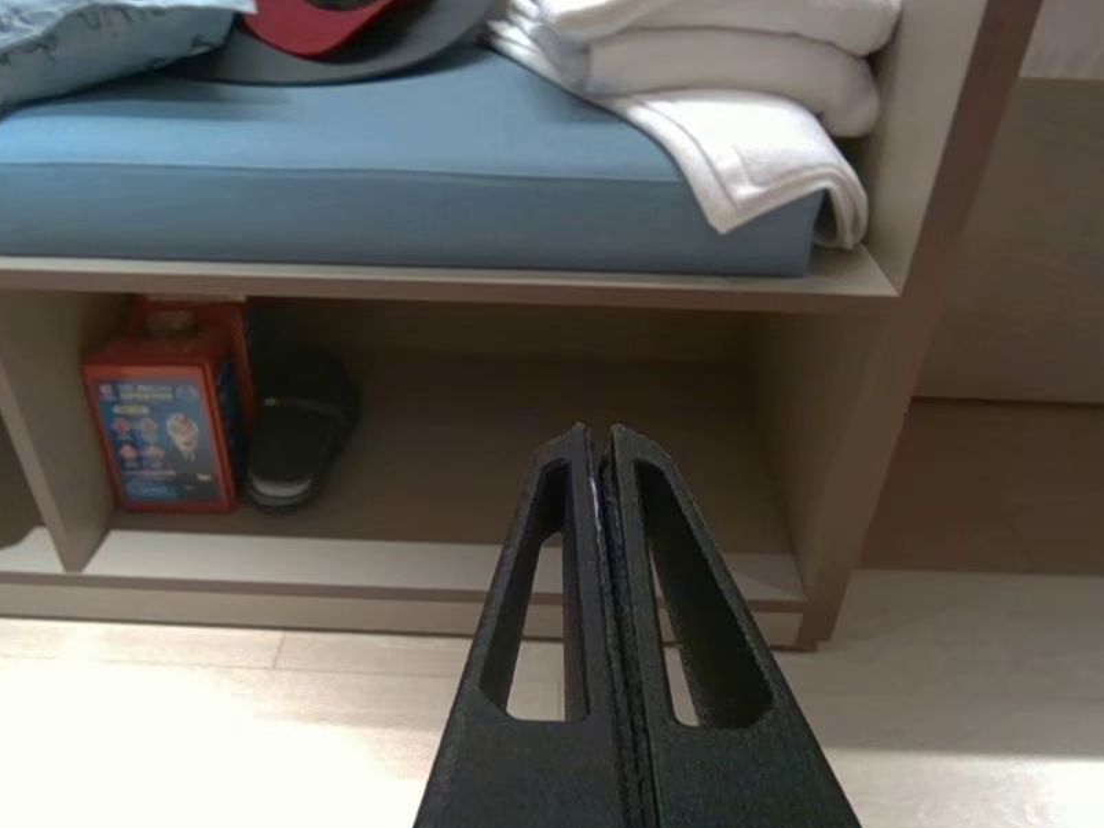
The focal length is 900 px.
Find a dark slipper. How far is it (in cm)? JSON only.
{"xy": [305, 383], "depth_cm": 111.0}
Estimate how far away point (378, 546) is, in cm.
99.0
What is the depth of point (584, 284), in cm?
73.5
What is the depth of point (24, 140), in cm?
72.8
